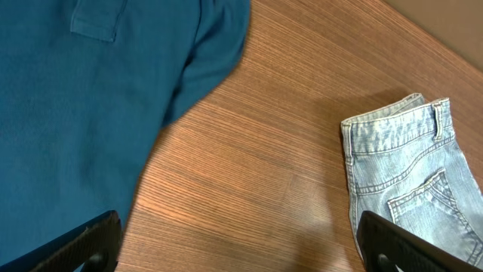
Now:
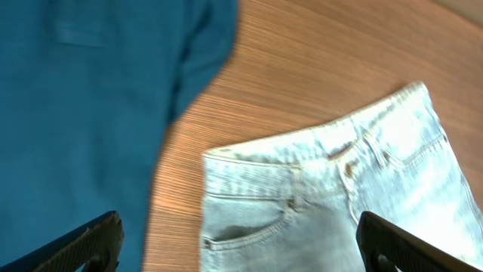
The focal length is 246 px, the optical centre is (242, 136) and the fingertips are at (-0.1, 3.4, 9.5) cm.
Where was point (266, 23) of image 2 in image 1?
[274, 40]
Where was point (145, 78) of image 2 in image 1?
[147, 77]
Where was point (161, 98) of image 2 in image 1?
[159, 99]
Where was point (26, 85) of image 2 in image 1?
[28, 68]
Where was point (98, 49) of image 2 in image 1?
[105, 43]
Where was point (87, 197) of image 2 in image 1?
[72, 189]
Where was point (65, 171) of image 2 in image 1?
[52, 160]
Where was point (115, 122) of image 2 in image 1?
[110, 116]
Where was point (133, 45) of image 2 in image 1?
[141, 43]
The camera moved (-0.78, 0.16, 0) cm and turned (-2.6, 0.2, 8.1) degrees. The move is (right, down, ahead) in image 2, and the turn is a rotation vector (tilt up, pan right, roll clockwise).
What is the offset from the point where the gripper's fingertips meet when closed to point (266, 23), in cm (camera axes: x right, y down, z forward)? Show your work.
Match in image 1: (274, 40)
Lens distortion: small
Corrected for the turn = (274, 40) rotated by (2.6, -0.2, -8.1) degrees = (259, 23)
Parallax in x = 259 - 266 = -7 px, too small to triangulate
Depth by eye ≈ 29.9 cm
Right of the camera = (x - centre x) × depth / focal length = (266 - 242) × 29.9 / 246 = 2.9 cm
Down from the camera = (y - centre y) × depth / focal length = (23 - 136) × 29.9 / 246 = -13.7 cm
From the fingertips = (right, down, depth) - fingertips = (2.9, -13.7, 29.9) - (-0.1, 3.4, 9.5) = (3.0, -17.1, 20.4) cm
Would the fingertips close on that exact spot? no
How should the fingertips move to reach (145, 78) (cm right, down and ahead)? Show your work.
Match in image 1: (147, 77)
Lens distortion: small
Corrected for the turn = (147, 77) rotated by (2.6, -0.2, -8.1) degrees = (137, 79)
Parallax in x = 137 - 145 = -8 px, too small to triangulate
Depth by eye ≈ 23.0 cm
Right of the camera = (x - centre x) × depth / focal length = (145 - 242) × 23.0 / 246 = -9.1 cm
Down from the camera = (y - centre y) × depth / focal length = (78 - 136) × 23.0 / 246 = -5.4 cm
From the fingertips = (right, down, depth) - fingertips = (-9.1, -5.4, 23.0) - (-0.1, 3.4, 9.5) = (-9.0, -8.8, 13.5) cm
Would the fingertips close on that exact spot? no
